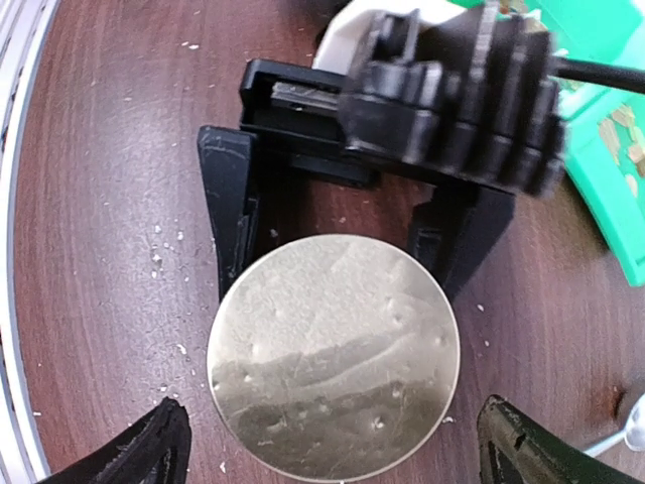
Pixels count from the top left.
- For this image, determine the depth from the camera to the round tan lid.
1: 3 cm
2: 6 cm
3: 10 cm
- 3
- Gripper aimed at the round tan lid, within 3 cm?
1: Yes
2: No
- 1
